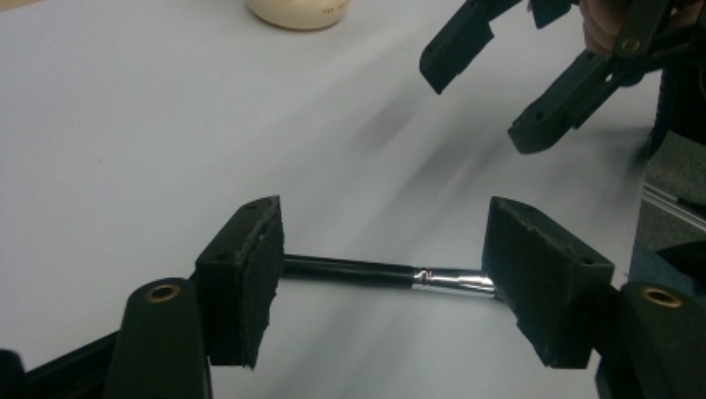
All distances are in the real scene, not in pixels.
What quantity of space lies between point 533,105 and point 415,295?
112 mm

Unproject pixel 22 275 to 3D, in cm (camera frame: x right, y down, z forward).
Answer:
(-16.0, 3.6, 17.3)

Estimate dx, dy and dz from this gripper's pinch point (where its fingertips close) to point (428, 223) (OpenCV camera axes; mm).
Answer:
(38, 8, 114)

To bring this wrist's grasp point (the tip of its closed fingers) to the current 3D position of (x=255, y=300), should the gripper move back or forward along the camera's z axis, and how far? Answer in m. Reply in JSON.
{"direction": "back", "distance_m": 0.037}

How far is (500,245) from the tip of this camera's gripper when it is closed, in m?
0.035

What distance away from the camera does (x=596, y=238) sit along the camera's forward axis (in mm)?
241

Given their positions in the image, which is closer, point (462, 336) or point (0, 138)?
point (462, 336)

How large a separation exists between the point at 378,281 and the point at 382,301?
0.011m

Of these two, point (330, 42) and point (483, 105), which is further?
point (330, 42)

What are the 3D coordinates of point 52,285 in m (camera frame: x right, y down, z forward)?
(-0.145, 0.041, 0.173)

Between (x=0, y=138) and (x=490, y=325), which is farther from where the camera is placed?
(x=0, y=138)

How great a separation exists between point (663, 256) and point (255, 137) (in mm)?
436

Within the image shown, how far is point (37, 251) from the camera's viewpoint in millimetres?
182

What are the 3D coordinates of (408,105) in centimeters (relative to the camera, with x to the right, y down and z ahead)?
(4.6, -7.8, 29.7)

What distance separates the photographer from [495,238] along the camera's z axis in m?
0.095

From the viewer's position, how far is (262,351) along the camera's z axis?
168 mm

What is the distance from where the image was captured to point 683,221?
3.580ft

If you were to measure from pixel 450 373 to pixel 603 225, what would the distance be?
161 millimetres

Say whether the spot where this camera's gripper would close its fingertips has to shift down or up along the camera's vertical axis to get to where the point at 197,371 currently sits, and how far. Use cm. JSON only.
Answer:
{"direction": "down", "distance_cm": 1.7}

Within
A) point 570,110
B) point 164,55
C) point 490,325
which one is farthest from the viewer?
point 164,55

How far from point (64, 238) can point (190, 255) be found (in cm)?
6.6

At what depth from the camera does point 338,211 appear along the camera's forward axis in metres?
0.223

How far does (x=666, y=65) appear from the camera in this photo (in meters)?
0.130

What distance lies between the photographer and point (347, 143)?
26.1 centimetres

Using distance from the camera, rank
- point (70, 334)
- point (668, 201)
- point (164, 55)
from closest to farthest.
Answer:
point (70, 334), point (164, 55), point (668, 201)

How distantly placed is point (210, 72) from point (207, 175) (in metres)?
0.109

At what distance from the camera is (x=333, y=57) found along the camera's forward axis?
32.4 cm
